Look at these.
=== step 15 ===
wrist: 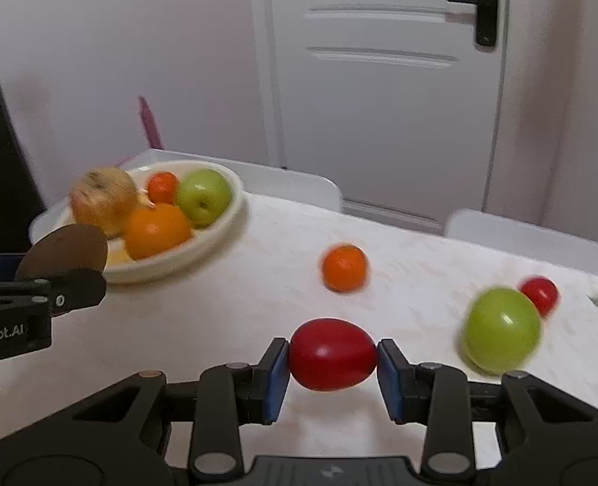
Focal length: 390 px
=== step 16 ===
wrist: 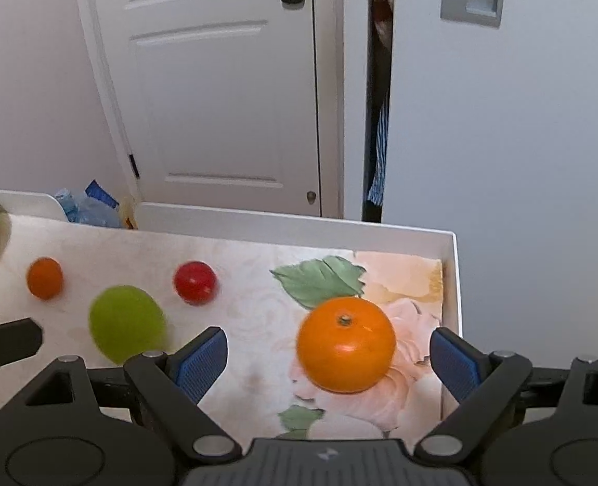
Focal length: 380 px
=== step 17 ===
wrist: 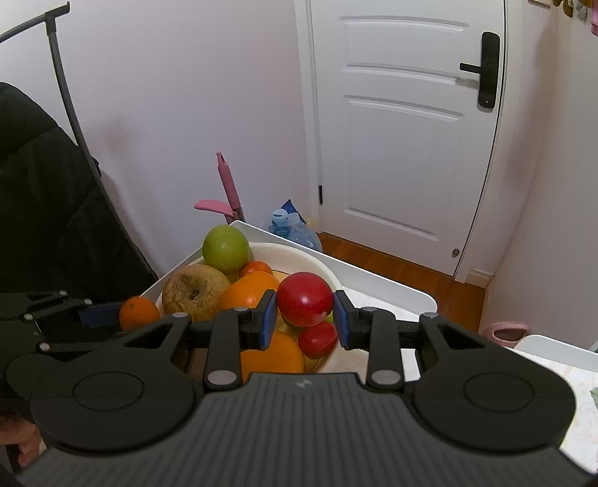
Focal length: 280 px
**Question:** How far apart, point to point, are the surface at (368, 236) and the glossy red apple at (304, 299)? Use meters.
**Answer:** The surface at (368, 236) and the glossy red apple at (304, 299) are 1.33 m apart.

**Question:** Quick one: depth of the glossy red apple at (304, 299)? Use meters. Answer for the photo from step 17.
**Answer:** The depth of the glossy red apple at (304, 299) is 0.13 m.

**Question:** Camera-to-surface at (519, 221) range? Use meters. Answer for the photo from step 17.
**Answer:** Along the camera's viewing axis, the surface at (519, 221) is 0.88 m out.

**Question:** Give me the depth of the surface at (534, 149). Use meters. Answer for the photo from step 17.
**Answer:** From the lens, the surface at (534, 149) is about 0.71 m away.

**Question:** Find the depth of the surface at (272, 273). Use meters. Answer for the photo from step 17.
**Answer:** Seen from the camera, the surface at (272, 273) lies at a depth of 0.31 m.

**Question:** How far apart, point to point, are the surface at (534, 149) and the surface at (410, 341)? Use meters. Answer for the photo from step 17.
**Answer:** The estimated distance from the surface at (410, 341) to the surface at (534, 149) is 1.06 m.

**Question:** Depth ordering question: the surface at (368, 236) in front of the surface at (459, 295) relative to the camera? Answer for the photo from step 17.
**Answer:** no

